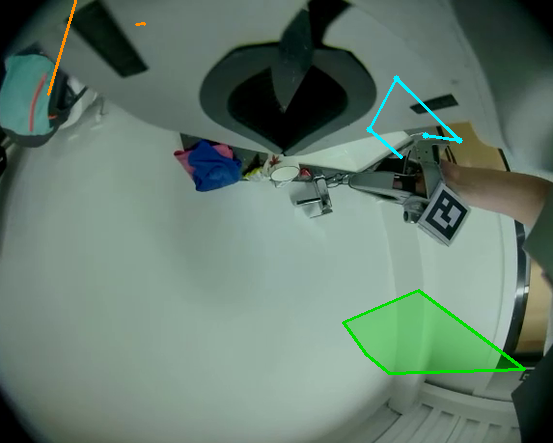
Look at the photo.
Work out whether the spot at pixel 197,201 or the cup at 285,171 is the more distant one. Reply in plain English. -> The spot at pixel 197,201 is further.
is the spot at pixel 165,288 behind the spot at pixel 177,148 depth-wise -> No.
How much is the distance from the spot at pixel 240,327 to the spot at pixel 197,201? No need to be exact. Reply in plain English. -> I'd say 47 cm.
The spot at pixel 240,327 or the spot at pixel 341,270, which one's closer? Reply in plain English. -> The spot at pixel 240,327 sits closer.
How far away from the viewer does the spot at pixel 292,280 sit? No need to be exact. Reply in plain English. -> Close to 53 cm.
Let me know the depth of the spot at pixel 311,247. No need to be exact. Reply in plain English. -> Maybe 58 cm.
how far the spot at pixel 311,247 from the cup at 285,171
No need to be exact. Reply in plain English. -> Best guess: 34 cm.
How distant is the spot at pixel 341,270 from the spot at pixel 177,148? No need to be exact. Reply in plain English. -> ~87 cm
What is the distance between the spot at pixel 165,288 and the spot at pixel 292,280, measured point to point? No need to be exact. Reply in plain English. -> 45 cm or so.
